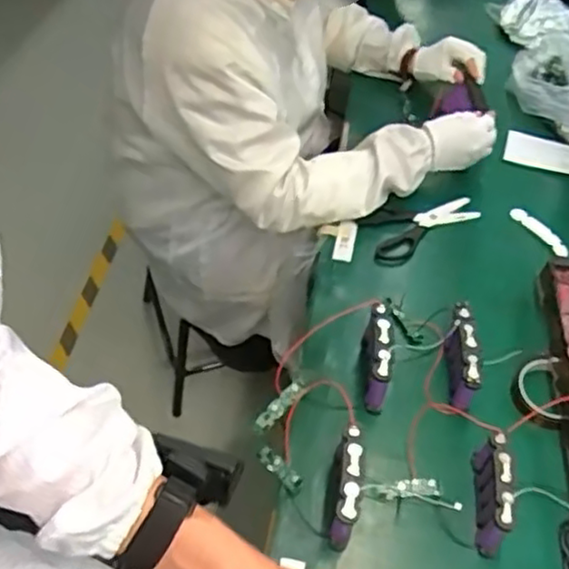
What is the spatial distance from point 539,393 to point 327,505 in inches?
12.38

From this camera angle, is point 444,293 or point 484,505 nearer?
point 484,505

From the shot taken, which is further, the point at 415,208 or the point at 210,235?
the point at 210,235

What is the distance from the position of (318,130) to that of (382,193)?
1.020 feet

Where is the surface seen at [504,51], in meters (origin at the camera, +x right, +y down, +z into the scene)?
(0.453, -0.481, 1.431)

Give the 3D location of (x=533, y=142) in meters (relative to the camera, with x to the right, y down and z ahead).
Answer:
(0.449, -0.257, 1.245)

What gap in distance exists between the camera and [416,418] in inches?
34.11

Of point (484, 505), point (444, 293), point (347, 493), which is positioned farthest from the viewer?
point (444, 293)

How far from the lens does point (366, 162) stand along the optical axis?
3.494 feet

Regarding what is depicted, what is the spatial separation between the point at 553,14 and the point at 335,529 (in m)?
1.23

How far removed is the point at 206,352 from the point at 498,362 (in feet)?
3.21

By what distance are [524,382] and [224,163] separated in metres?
0.52

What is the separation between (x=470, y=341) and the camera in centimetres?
84.7

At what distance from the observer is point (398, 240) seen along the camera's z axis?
41.79 inches

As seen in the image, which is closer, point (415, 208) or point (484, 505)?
point (484, 505)

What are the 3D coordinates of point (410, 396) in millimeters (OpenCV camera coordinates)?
(166, 147, 908)

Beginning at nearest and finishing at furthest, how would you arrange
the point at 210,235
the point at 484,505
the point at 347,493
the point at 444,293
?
1. the point at 347,493
2. the point at 484,505
3. the point at 444,293
4. the point at 210,235

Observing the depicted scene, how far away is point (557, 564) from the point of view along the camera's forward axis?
76.6 cm

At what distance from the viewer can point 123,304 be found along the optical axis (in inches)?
88.89

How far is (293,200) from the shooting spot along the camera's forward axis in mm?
1053

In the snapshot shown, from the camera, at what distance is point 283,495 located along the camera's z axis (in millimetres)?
799

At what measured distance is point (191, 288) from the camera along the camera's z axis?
1.34 m

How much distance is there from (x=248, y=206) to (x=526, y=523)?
0.58 m
